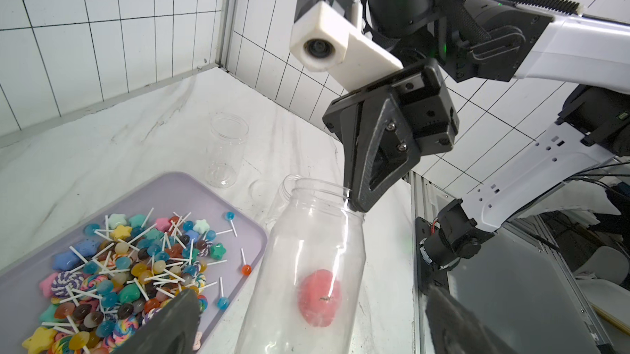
The lilac plastic tray near 172,194: left or right of the hand? Answer: left
how far do I still have to push forward to be even with the lilac plastic tray near 172,194 Answer: 27.1 cm
